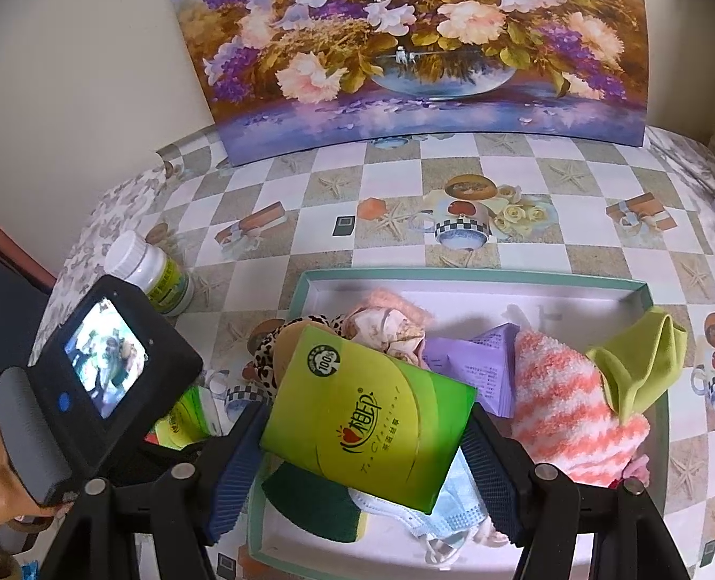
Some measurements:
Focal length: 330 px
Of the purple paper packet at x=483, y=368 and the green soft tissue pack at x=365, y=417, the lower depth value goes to the green soft tissue pack.
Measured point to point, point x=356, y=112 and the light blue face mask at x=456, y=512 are 41.2 cm apart.
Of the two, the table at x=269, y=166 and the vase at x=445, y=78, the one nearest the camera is the vase.
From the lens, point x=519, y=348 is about 18.1 cm away.
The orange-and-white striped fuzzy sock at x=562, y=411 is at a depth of 14.1 cm.
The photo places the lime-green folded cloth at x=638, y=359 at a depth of 13.4 cm.
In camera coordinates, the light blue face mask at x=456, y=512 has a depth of 15.1 cm.
